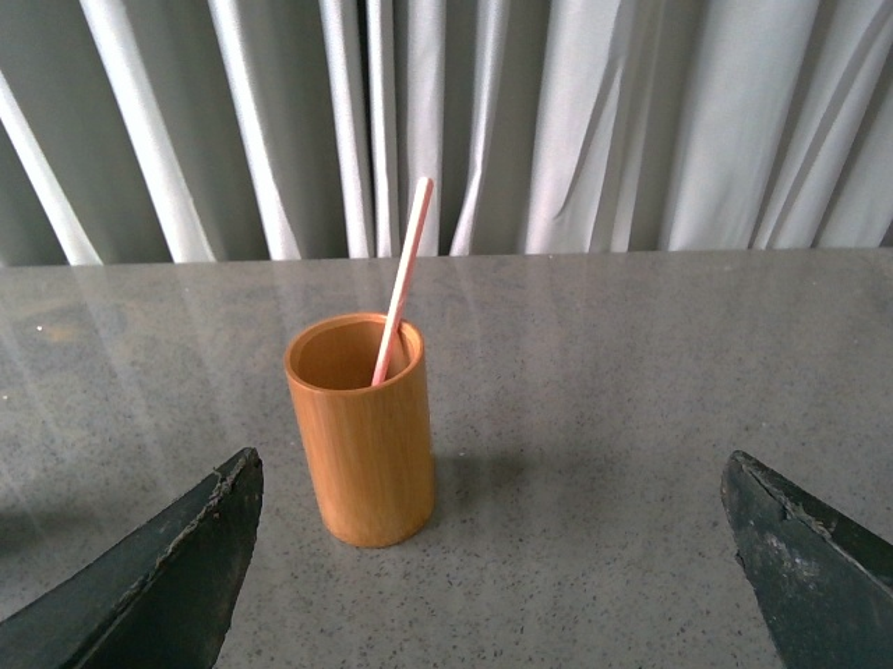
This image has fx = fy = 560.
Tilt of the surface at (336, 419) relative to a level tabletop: 90°
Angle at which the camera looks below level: 33°
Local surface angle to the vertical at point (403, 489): 0°
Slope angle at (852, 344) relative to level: 0°
